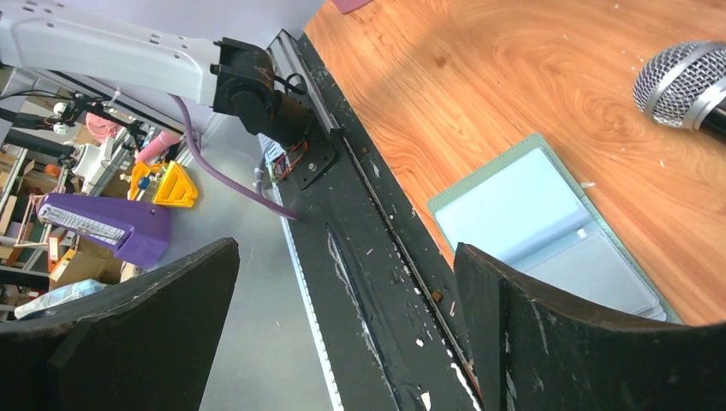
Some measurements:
what depth is the surface at (x=586, y=241) at
=> Approximately 24.1cm
what depth is the surface at (x=358, y=231) at
=> Approximately 39.7cm
what depth is the surface at (x=353, y=283) at
=> Approximately 37.5cm
what depth is the surface at (x=296, y=288) at
=> Approximately 42.6cm
